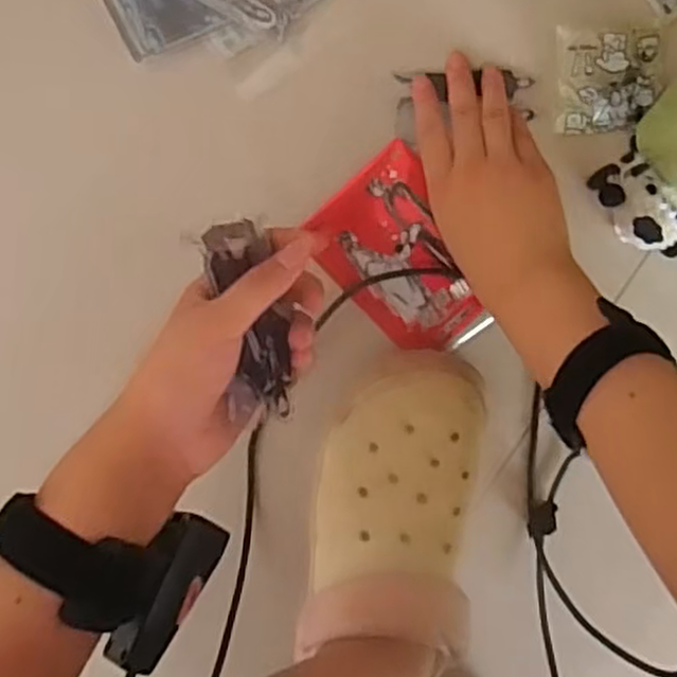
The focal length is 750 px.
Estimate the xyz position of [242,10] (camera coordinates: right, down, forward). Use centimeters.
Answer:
(-6.2, -20.7, 45.2)

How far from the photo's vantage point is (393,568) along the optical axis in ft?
1.583

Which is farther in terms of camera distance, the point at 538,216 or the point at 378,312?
the point at 378,312

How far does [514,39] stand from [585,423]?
0.254 metres

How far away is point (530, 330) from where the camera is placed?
0.411 m

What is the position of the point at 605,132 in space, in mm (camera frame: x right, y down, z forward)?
(181, -138, 479)

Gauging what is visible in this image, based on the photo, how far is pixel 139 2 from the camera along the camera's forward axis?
17.77 inches

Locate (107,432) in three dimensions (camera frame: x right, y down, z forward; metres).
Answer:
(-0.102, 0.038, 0.367)

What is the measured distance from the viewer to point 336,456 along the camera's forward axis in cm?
50.0

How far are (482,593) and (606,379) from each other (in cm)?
27.9

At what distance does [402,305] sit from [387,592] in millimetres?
171

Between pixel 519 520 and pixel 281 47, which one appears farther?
pixel 519 520

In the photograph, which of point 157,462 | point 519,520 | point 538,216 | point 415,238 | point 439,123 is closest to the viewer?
point 157,462

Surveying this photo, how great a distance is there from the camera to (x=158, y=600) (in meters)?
0.398

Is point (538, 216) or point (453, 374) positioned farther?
point (453, 374)

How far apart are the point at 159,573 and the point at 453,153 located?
0.269m

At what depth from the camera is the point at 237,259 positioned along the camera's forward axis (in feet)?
1.291

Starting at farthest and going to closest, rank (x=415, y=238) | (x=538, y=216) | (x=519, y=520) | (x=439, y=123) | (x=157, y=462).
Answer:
(x=519, y=520) > (x=415, y=238) > (x=439, y=123) > (x=538, y=216) > (x=157, y=462)

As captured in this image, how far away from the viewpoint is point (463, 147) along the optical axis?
1.437 feet

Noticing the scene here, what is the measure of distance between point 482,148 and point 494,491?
252 millimetres

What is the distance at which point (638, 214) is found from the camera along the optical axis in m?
0.462

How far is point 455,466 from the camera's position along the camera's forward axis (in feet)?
1.578

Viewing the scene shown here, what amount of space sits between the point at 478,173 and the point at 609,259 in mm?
139
